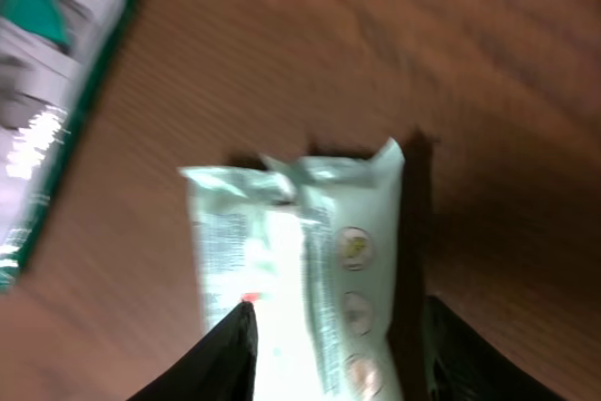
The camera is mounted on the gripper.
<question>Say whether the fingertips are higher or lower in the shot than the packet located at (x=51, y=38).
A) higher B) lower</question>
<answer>B)</answer>
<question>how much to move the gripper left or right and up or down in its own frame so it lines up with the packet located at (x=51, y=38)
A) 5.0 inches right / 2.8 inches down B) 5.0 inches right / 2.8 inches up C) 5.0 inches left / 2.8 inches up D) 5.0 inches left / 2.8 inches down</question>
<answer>C)</answer>
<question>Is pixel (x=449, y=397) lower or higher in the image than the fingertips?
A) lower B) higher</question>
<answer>A)</answer>
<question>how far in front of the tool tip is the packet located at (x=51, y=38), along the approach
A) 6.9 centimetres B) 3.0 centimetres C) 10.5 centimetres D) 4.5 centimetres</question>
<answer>C)</answer>
